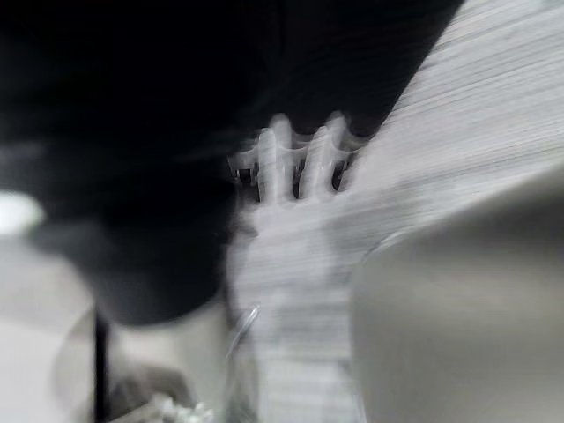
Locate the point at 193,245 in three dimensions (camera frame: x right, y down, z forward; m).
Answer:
(-0.024, 0.007, 0.079)

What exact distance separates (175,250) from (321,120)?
0.092 meters

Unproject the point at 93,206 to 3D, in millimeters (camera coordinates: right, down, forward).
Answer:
(-43, -4, 63)

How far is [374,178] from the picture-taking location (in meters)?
0.567

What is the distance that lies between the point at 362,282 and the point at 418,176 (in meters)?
0.450

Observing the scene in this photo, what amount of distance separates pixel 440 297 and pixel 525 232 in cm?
6.1

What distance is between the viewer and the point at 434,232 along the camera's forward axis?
148mm

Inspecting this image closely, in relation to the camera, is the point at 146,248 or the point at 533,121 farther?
the point at 533,121

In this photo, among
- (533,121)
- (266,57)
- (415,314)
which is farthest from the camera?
(533,121)

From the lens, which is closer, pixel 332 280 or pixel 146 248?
pixel 146 248

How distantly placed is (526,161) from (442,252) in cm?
46.5

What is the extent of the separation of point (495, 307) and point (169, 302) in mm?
167

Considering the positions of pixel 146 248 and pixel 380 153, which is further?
pixel 380 153

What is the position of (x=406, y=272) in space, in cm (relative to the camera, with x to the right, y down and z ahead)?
(7.6, 2.9, 15.3)

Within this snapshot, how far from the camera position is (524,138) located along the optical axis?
1.505 feet

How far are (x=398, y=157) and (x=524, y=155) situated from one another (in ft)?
0.663

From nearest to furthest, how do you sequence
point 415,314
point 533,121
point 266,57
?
point 266,57
point 415,314
point 533,121

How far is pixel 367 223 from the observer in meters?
0.565

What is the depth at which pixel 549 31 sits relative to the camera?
453 mm

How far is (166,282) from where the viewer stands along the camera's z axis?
80 millimetres

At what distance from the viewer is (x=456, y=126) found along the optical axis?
0.508 m

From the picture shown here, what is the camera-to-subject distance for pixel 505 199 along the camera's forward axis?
0.137 meters

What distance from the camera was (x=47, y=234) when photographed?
2.56 inches
